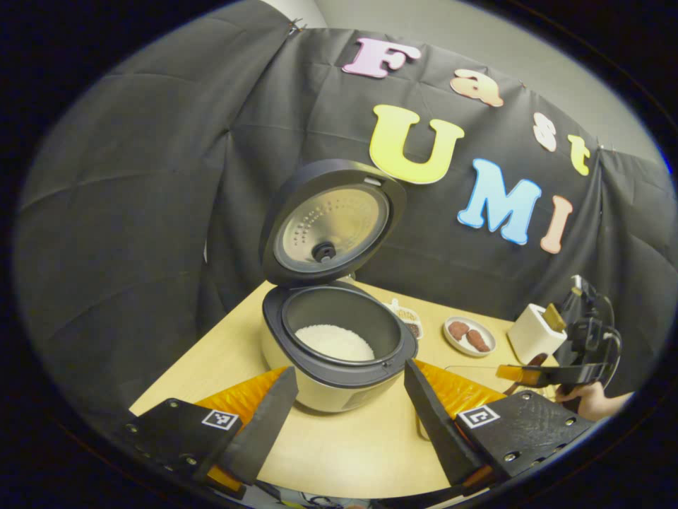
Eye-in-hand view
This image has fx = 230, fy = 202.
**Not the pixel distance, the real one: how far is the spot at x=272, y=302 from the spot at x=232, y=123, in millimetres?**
Roughly 913 mm.

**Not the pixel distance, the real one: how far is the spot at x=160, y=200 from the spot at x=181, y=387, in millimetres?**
Roughly 668 mm.

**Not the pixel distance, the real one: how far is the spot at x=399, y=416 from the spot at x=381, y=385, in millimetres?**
Roughly 175 mm.

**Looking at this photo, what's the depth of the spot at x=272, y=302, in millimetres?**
407 mm, roughly.

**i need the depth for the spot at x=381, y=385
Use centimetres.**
The spot at x=381, y=385 sits about 29.8 cm away.

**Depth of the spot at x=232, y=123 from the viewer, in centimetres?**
75.9 cm from the camera.

